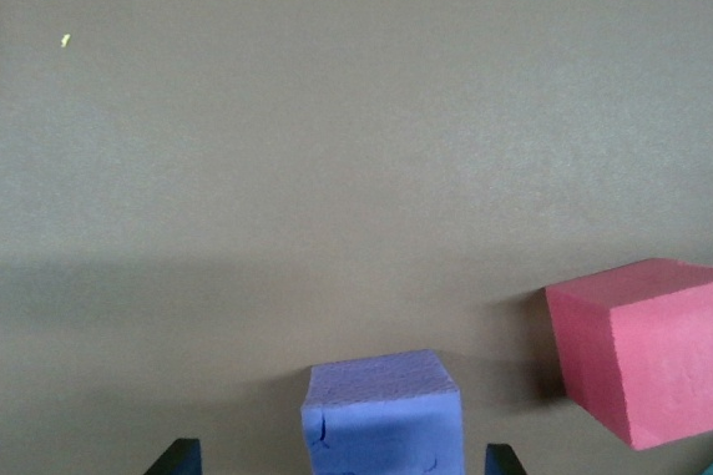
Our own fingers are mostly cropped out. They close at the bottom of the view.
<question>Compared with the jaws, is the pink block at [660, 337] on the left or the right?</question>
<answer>right</answer>
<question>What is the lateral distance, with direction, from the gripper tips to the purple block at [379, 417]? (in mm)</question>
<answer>12mm to the right</answer>
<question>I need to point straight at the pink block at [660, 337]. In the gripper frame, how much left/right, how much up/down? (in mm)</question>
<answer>116mm to the right; 42mm up</answer>
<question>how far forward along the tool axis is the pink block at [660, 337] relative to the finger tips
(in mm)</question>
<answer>around 17mm</answer>
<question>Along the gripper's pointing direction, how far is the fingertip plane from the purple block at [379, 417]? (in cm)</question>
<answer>around 1.4cm</answer>
